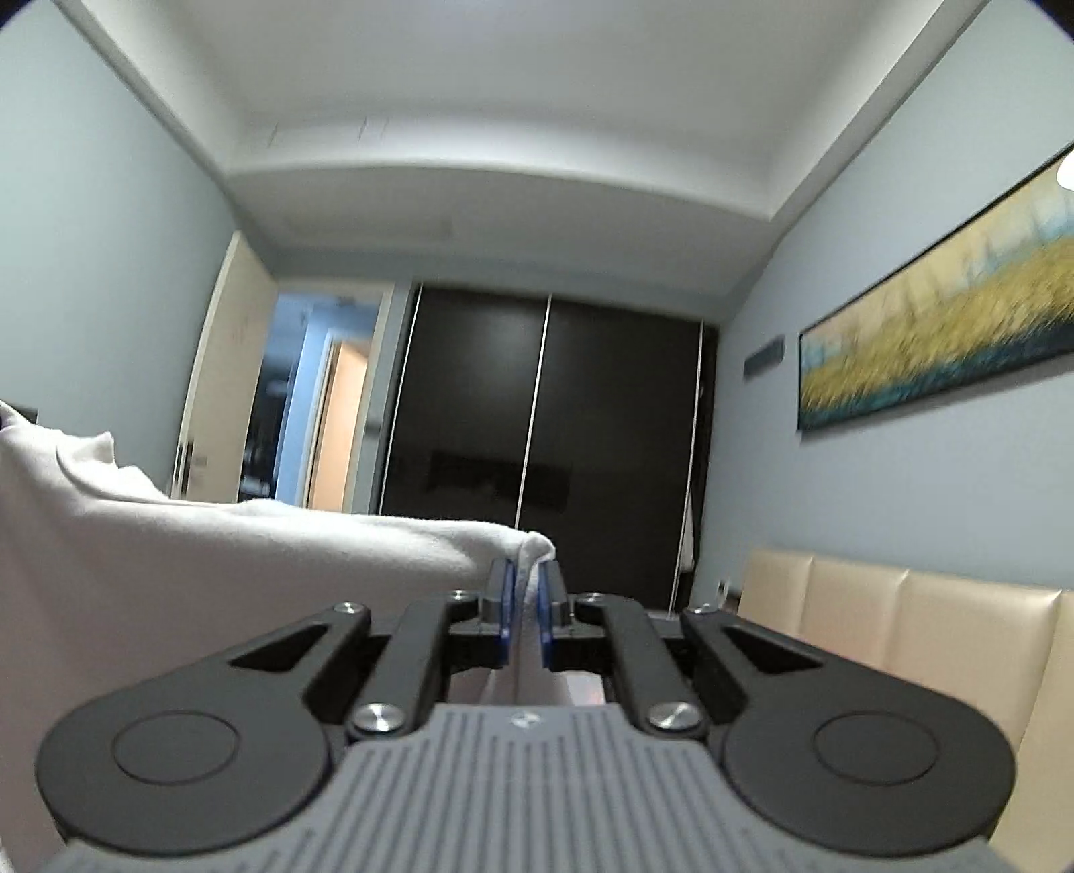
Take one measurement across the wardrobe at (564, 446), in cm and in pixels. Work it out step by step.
True size: about 174.2 cm
Endpoints: (392, 416), (703, 470)
Size in pixels = sqrt((703 - 392)^2 + (470 - 416)^2) = 316 px
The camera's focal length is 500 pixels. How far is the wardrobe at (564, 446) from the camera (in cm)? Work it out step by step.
Depth = focal length * true size / size in pixels = 500 * 174.2 / 316 = 275.6 cm
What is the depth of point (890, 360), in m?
1.177
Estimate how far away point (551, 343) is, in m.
2.755
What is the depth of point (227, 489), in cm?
243.0
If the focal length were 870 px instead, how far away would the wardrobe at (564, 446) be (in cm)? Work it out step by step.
Depth = focal length * true size / size in pixels = 870 * 174.2 / 316 = 479.6 cm
